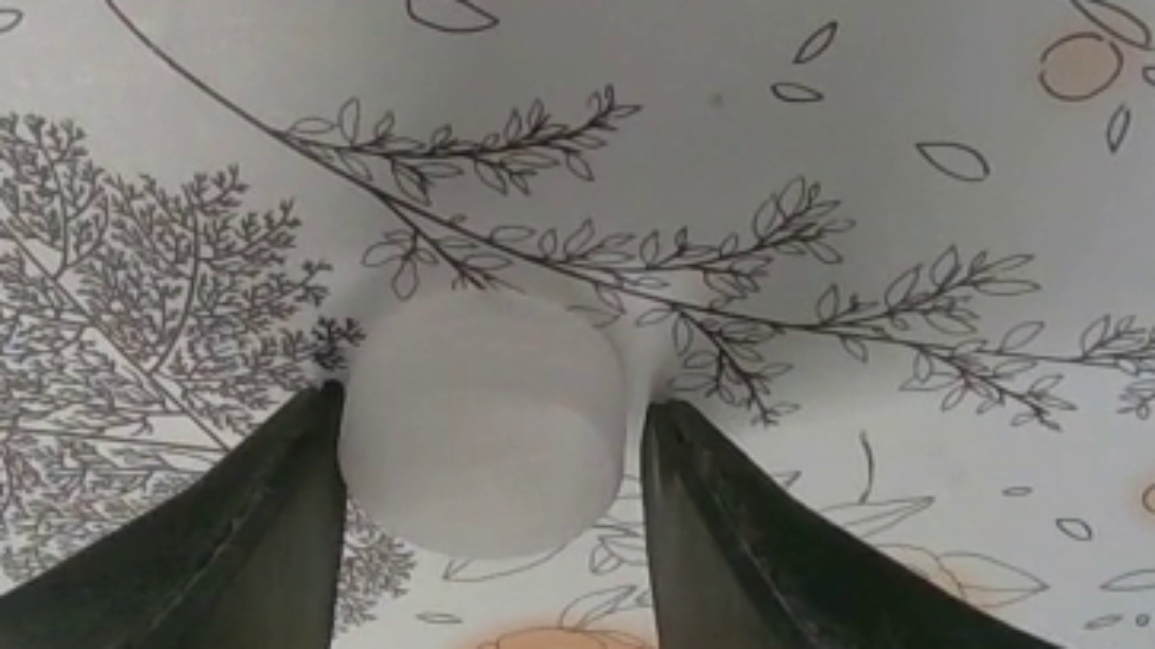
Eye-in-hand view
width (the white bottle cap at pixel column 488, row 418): 1.2 inches
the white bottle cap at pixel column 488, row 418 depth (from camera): 5.3 inches
